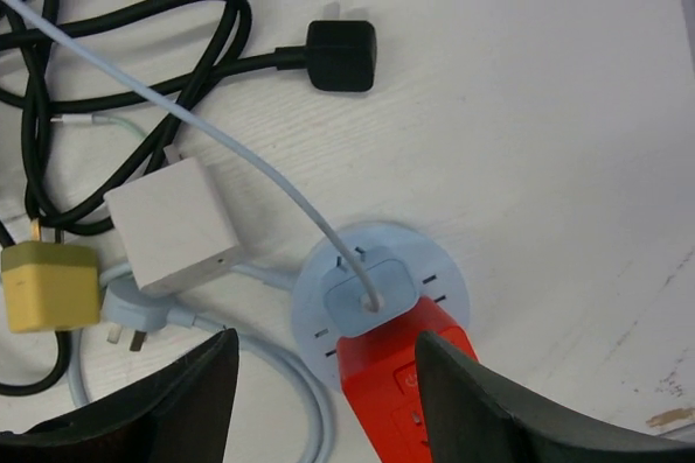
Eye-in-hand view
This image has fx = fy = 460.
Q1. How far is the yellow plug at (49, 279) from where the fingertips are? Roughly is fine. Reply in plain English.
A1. The yellow plug at (49, 279) is located 16 cm from the end effector's fingertips.

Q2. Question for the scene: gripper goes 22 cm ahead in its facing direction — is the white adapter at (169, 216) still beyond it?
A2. Nope

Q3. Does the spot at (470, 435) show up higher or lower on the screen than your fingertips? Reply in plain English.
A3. In the photo, the spot at (470, 435) appears lower than the fingertips.

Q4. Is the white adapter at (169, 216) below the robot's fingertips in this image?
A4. Nope.

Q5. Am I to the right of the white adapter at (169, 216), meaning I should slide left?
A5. Yep

